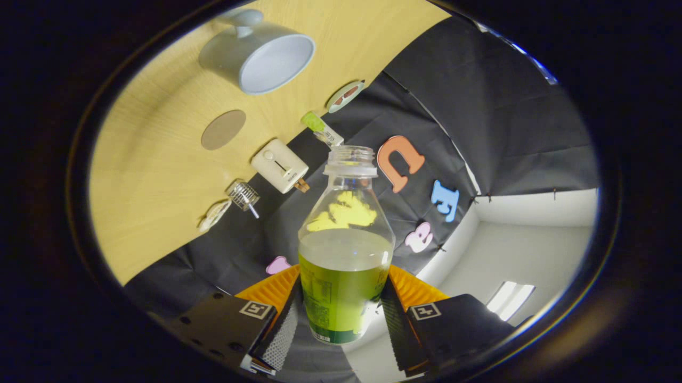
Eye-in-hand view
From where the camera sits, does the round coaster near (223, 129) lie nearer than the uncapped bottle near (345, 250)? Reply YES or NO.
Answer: NO
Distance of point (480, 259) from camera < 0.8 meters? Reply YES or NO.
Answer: NO
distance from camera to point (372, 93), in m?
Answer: 0.804 meters
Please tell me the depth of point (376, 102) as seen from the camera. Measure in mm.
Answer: 823 millimeters
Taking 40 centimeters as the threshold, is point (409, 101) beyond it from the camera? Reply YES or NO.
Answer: YES
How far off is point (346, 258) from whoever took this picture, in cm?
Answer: 8.6 centimeters
